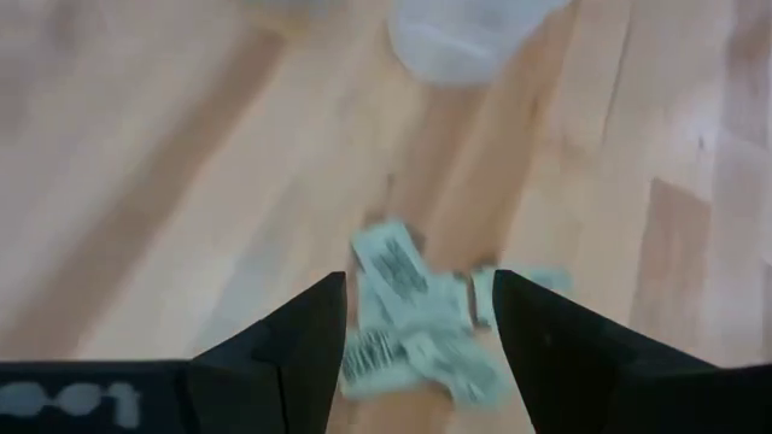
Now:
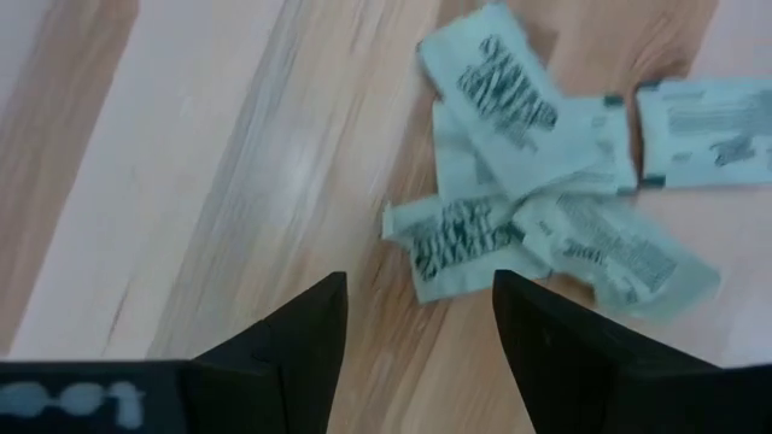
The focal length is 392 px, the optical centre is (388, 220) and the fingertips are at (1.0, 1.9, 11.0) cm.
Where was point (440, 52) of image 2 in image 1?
[364, 245]
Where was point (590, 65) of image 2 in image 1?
[445, 255]
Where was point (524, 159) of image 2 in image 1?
[408, 308]
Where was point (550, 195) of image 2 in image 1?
[424, 330]
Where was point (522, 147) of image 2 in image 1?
[407, 301]
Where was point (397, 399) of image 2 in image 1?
out of view
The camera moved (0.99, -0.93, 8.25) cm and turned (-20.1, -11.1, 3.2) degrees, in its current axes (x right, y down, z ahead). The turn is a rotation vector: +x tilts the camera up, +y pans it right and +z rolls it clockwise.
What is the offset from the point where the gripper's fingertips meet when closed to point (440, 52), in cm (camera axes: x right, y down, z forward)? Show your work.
In image 1: (364, 245)
Lens distortion: small
With the camera's turn undone = (364, 245) rotated by (20.1, 11.1, -3.2) degrees = (439, 103)
Shift in y = 103 - 52 = 51 px
Pixels from centre = 103 - 220 = -117 px
Depth = (focal length * move down - pixels from centre * move ahead) / shift = (392 * (-0.93) - (-117) * 8.25) / 51 = (-364.56 - (-965.25)) / 51 = 600.69 / 51 = 11.8 cm
Right of the camera = (x - centre x) * depth / focal length = (440 - 388) * 11.8 / 392 = 1.6 cm
Down from the camera = (y - centre y) * depth / focal length = (52 - 220) * 11.8 / 392 = -5.1 cm
Offset = (right, down, depth) - fingertips = (1.6, -5.1, 11.8) - (1.0, 1.9, 11.0) = (0.6, -7.0, 0.8) cm
If I closed now, would that point be between the fingertips? no
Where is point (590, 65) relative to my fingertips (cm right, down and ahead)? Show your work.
In image 1: (445, 255)
Lens distortion: small
With the camera's turn undone = (445, 255) rotated by (20.1, 11.1, -3.2) degrees = (528, 107)
Shift in x = 528 - 590 = -62 px
Pixels from centre = 528 - 388 = 140 px
Depth = (focal length * move right - pixels from centre * move ahead) / shift = (392 * 0.99 - 140 * 8.25) / (-62) = (388.08 - 1155) / (-62) = -766.92 / (-62) = 12.4 cm
Right of the camera = (x - centre x) * depth / focal length = (590 - 388) * 12.4 / 392 = 6.4 cm
Down from the camera = (y - centre y) * depth / focal length = (65 - 220) * 12.4 / 392 = -4.9 cm
Offset = (right, down, depth) - fingertips = (6.4, -4.9, 12.4) - (1.0, 1.9, 11.0) = (5.4, -6.8, 1.4) cm
If I closed now, would that point be between the fingertips? no
